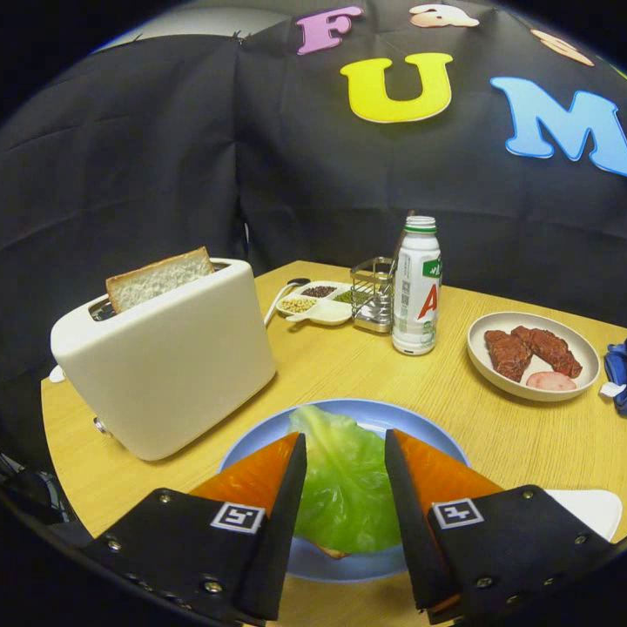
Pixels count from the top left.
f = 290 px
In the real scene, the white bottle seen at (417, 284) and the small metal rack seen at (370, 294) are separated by 120 millimetres, point to point.
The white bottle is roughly 61 millimetres across.
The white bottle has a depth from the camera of 340 millimetres.
